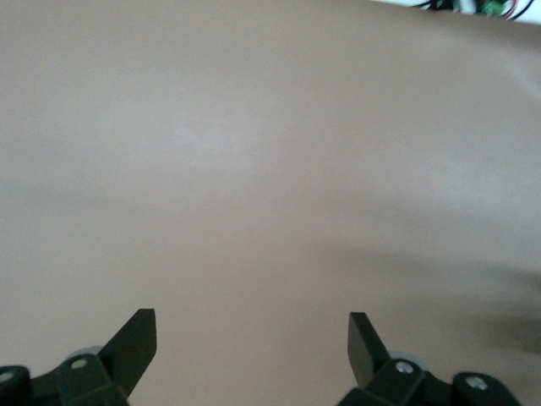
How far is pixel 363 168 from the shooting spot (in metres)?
0.560

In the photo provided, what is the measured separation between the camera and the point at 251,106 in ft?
1.841

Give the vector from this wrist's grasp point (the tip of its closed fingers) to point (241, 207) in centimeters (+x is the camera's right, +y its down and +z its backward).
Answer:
(-4.6, -6.0, -41.5)

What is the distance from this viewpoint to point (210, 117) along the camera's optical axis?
56.7 centimetres

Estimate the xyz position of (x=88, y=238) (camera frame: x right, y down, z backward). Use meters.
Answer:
(-0.343, 0.058, -0.603)

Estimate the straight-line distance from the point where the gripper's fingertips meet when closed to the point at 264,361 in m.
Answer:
0.496

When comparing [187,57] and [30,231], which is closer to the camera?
[187,57]

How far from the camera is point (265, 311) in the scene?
1.955 ft

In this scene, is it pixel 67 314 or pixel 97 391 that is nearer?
pixel 97 391

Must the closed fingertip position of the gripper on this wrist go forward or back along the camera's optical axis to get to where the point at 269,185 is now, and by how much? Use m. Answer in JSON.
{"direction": "forward", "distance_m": 0.408}

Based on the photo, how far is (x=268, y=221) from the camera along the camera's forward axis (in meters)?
0.579

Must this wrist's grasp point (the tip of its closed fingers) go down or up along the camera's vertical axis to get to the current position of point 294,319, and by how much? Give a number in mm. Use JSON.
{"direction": "down", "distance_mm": 142}

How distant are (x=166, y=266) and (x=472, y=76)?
619 millimetres

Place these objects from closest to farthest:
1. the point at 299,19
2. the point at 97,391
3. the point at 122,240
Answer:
the point at 97,391 → the point at 299,19 → the point at 122,240

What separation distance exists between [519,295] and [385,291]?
23.1 cm

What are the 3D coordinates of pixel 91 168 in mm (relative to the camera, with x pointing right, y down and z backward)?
(-329, -69, -590)

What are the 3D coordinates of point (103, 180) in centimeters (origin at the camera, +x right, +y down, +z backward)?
(-30.7, -4.7, -59.0)

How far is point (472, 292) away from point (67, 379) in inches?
24.95

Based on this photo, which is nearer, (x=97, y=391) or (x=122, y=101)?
(x=97, y=391)

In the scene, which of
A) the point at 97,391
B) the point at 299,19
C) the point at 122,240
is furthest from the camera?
the point at 122,240

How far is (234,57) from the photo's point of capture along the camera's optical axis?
555 mm

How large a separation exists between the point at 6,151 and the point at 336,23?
631 millimetres

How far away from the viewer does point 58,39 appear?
22.45 inches

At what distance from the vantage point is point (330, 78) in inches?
21.59

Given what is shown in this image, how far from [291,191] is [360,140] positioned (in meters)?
0.146

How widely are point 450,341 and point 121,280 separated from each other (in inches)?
23.96

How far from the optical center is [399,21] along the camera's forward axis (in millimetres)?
533
